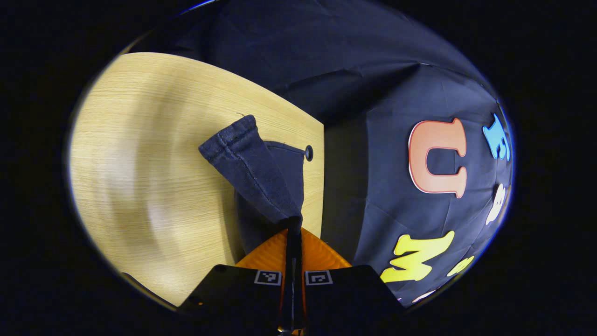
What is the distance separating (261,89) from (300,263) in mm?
335

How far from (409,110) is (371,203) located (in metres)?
0.395

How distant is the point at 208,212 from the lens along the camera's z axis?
7.42 inches

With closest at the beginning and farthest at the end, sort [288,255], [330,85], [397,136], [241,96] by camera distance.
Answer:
[288,255]
[241,96]
[397,136]
[330,85]

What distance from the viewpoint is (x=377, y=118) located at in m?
0.427

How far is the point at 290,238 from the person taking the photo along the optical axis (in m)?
0.116

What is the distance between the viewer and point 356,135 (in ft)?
1.552

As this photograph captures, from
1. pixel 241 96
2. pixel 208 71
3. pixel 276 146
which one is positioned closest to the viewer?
pixel 208 71

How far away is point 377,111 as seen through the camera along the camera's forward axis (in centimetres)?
42.4

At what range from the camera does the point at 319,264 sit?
7.8 centimetres

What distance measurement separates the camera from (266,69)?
1.493 feet

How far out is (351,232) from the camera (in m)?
0.479

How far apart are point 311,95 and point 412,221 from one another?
2.212 feet

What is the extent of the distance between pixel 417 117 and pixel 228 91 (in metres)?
0.555

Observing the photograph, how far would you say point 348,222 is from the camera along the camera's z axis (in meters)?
0.488

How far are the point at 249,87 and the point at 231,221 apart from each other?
0.934 ft

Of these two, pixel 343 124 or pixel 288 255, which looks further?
pixel 343 124

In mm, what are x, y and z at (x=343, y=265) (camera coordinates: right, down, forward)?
(30, 69, 75)

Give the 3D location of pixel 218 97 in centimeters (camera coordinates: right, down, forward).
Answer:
(-12.5, -13.4, 18.7)

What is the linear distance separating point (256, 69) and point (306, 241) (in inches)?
25.89

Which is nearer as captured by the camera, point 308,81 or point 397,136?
point 397,136

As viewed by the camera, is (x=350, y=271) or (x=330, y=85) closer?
(x=350, y=271)

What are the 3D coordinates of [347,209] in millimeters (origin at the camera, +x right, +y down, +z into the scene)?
(180, 154, 493)
